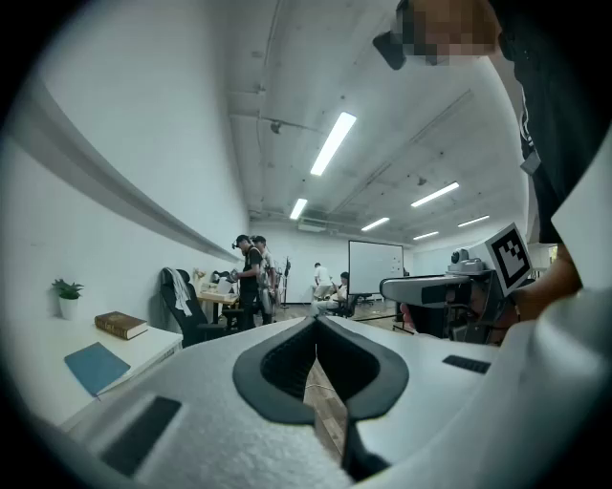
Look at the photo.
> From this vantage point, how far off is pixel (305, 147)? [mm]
Depth: 2367 mm.
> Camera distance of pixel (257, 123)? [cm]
That's 157.2 cm.
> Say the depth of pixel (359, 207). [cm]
Roughly 456.4 cm from the viewpoint.
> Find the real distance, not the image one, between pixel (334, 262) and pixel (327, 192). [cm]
It comes to 257.5 cm.
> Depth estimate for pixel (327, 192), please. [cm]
The camera is 383.9 cm from pixel (327, 192).
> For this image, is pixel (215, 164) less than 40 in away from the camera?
no
